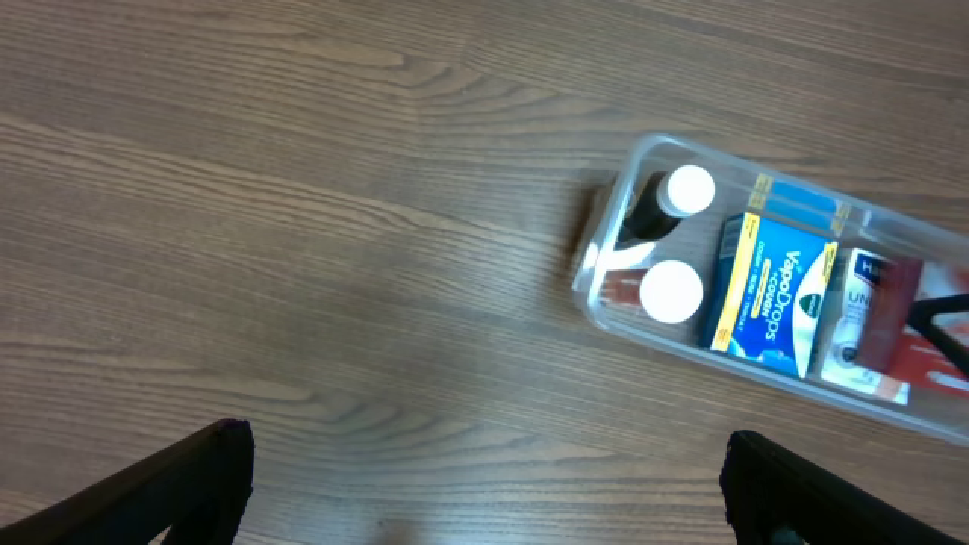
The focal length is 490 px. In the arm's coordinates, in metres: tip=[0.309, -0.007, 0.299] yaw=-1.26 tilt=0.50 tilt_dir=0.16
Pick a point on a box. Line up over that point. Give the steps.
Box: pixel (772, 288)
Spot straight below the gripper: (454, 328)
Gap right in the image: about 0.242 m
Gap up in the image: about 0.035 m
Image right, in the arm's axes = (cos(yaw), sin(yaw)) = (cos(-1.26), sin(-1.26)) = (0.306, -0.952)
Image up, in the arm's axes = (-sin(yaw), cos(yaw)) = (0.952, 0.306)
Move = gap right * image right + gap up * image up = 0.242 * (0.306, -0.952) + 0.035 * (0.952, 0.306) = (0.107, -0.220) m
New position = tip + move = (0.309, -0.007) + (0.107, -0.220) = (0.416, -0.227) m
Distance to move = sqrt(0.107^2 + (-0.220)^2) = 0.245 m
Lined up before the move (within 0.02 m)? 0.245 >= 0.02, so no
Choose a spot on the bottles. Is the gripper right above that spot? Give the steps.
Bottles: pixel (685, 193)
Spot straight below the gripper: (454, 328)
Gap right in the image: about 0.135 m
Gap up in the image: about 0.091 m
Image right, in the arm's axes = (cos(yaw), sin(yaw)) = (cos(-1.26), sin(-1.26)) = (0.306, -0.952)
Image up, in the arm's axes = (-sin(yaw), cos(yaw)) = (0.952, 0.306)
Move = gap right * image right + gap up * image up = 0.135 * (0.306, -0.952) + 0.091 * (0.952, 0.306) = (0.128, -0.101) m
New position = tip + move = (0.309, -0.007) + (0.128, -0.101) = (0.437, -0.108) m
Distance to move = sqrt(0.128^2 + (-0.101)^2) = 0.163 m
Lined up (within 0.02 m)? 0.163 >= 0.02, so no
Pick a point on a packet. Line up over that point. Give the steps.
Packet: pixel (894, 324)
Spot straight below the gripper: (454, 328)
Gap right in the image: about 0.319 m
Gap up in the image: about 0.009 m
Image right, in the arm's axes = (cos(yaw), sin(yaw)) = (cos(-1.26), sin(-1.26)) = (0.306, -0.952)
Image up, in the arm's axes = (-sin(yaw), cos(yaw)) = (0.952, 0.306)
Move = gap right * image right + gap up * image up = 0.319 * (0.306, -0.952) + 0.009 * (0.952, 0.306) = (0.106, -0.301) m
New position = tip + move = (0.309, -0.007) + (0.106, -0.301) = (0.415, -0.308) m
Distance to move = sqrt(0.106^2 + (-0.301)^2) = 0.319 m
Lined up before the move (within 0.02 m)? 0.319 >= 0.02, so no
